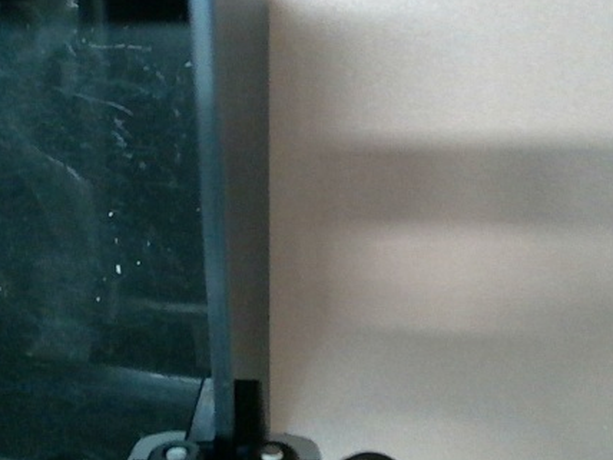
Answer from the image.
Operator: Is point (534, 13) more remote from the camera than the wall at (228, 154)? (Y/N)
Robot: Y
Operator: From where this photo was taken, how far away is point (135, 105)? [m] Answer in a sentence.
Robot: Point (135, 105) sits 0.194 meters from the camera.
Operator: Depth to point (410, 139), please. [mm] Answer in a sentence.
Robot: From where the picture was taken, point (410, 139) is about 195 millimeters away.
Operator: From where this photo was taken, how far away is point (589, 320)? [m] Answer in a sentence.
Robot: Point (589, 320) appears at a camera distance of 0.203 meters.
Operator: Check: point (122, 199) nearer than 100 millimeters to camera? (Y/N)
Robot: N
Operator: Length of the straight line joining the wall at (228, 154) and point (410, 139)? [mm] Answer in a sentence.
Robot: A string stretched from the wall at (228, 154) to point (410, 139) would measure 105 millimeters.
